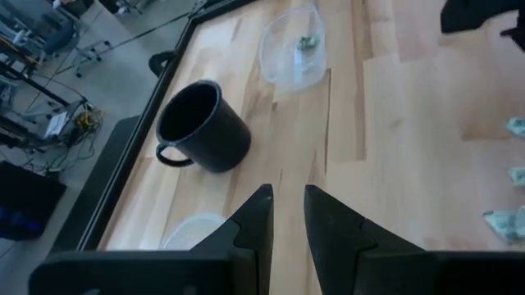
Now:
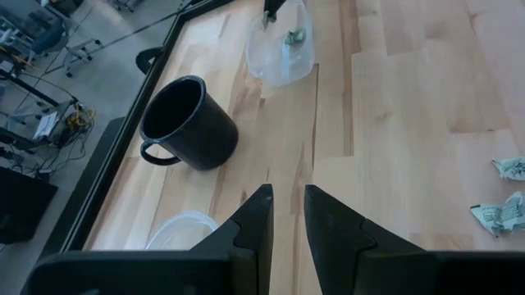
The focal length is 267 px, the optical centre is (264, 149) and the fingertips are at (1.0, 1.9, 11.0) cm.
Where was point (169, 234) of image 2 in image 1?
[184, 235]
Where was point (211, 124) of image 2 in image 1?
[225, 128]
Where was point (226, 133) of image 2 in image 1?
[240, 137]
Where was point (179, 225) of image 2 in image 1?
[193, 226]
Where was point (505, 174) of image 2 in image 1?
[519, 182]
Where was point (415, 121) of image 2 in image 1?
[428, 127]
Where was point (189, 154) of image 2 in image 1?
[203, 156]
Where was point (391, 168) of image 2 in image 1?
[404, 173]
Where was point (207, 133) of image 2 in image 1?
[221, 137]
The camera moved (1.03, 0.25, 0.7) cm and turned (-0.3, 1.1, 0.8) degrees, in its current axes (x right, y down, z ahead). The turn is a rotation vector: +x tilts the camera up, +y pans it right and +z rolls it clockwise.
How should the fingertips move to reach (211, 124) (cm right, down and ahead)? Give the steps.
Match in image 1: (225, 128)
Lens distortion: small
With the camera's turn undone = (225, 128) rotated by (0.3, -1.1, -0.8) degrees = (219, 127)
Shift in x = 219 - 211 = 8 px, too small to triangulate
Depth by eye ~ 32.1 cm
Right of the camera = (x - centre x) * depth / focal length = (211 - 264) * 32.1 / 267 = -6.4 cm
Down from the camera = (y - centre y) * depth / focal length = (124 - 149) * 32.1 / 267 = -3.0 cm
Offset = (right, down, depth) - fingertips = (-6.4, -3.0, 32.1) - (1.0, 1.9, 11.0) = (-7.4, -4.9, 21.1) cm
Between the fingers? no
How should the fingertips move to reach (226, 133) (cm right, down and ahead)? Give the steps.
Match in image 1: (240, 137)
Lens distortion: small
With the camera's turn undone = (240, 137) rotated by (0.3, -1.1, -0.8) degrees = (235, 136)
Shift in x = 235 - 226 = 9 px, too small to triangulate
Depth by eye ~ 35.0 cm
Right of the camera = (x - centre x) * depth / focal length = (226 - 264) * 35.0 / 267 = -5.0 cm
Down from the camera = (y - centre y) * depth / focal length = (133 - 149) * 35.0 / 267 = -2.1 cm
Offset = (right, down, depth) - fingertips = (-5.0, -2.1, 35.0) - (1.0, 1.9, 11.0) = (-6.0, -4.0, 24.0) cm
Between the fingers? no
